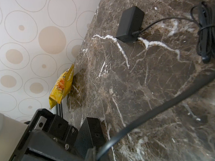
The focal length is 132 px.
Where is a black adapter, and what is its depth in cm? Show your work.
Position in the image: (130, 24)
Endpoints: (119, 21), (141, 27)
Span in pixels = √((141 − 119)² + (27 − 21)²) = 23 px
Physical span ≈ 3.9 cm
Depth = focal length × physical span ÷ span in pixels = 132 × 3.9 ÷ 23 = 22.4 cm
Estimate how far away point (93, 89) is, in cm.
32.6
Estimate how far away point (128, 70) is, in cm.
23.0
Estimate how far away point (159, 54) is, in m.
0.182
